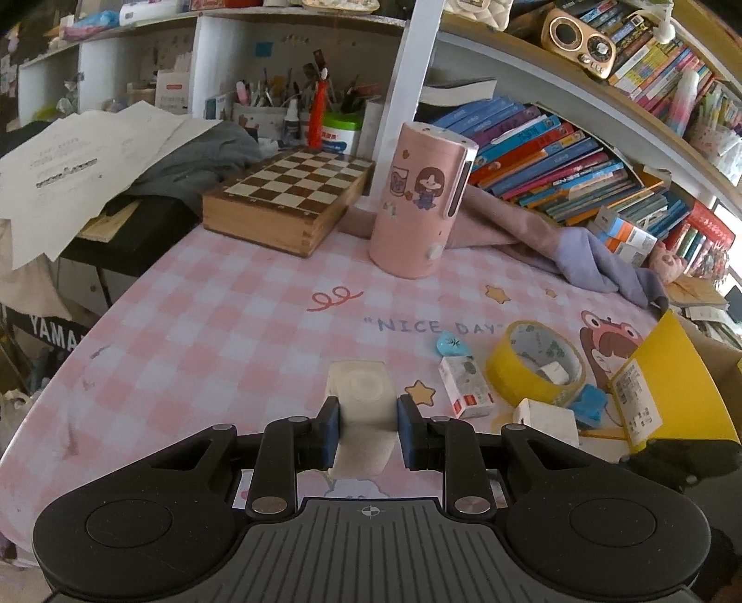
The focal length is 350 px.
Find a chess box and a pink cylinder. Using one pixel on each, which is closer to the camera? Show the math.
Chess box: at (287, 195), depth ≈ 38.8 cm
Pink cylinder: at (422, 204), depth ≈ 33.7 cm
Comparison: 33.7 < 38.8
Closer to the camera: pink cylinder
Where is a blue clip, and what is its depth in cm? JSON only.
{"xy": [449, 344], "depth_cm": 31.6}
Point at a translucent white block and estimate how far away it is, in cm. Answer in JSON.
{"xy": [361, 385], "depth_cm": 14.5}
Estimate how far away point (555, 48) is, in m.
0.35
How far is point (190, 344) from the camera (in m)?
0.26
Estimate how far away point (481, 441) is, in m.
0.10
